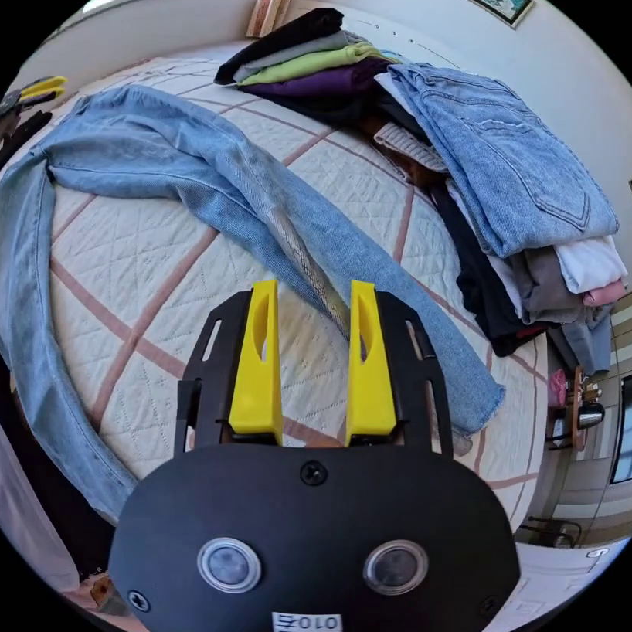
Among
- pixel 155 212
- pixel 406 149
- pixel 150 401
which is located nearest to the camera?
pixel 150 401

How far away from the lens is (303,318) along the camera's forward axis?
176 millimetres

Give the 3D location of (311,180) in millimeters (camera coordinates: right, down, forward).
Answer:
(-6, -172, 243)

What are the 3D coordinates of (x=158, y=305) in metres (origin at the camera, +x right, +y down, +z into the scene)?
(-0.125, -0.008, 0.144)

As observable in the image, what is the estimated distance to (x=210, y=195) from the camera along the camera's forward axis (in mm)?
175

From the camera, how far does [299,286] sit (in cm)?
18.3

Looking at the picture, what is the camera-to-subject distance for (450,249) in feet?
0.946

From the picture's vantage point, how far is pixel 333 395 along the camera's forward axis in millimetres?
162

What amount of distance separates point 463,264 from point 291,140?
324 mm

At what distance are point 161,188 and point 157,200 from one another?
1.4 cm

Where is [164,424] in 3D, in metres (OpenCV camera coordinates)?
(-0.107, 0.077, 0.120)

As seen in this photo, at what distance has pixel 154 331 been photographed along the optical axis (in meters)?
0.138

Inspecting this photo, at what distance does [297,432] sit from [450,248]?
32.6 cm

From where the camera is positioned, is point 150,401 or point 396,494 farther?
point 150,401

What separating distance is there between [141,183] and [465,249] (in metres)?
0.423

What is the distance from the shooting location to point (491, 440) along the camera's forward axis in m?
0.192

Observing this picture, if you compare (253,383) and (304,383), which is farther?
(304,383)

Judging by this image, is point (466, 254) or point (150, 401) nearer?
point (150, 401)

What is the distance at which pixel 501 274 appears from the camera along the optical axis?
0.214 meters

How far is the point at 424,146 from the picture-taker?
0.270 m

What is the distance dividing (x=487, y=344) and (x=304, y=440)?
27.1 centimetres

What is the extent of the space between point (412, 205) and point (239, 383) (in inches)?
13.56

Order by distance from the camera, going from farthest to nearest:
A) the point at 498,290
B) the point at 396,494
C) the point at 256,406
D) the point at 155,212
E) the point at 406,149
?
the point at 406,149, the point at 498,290, the point at 155,212, the point at 256,406, the point at 396,494
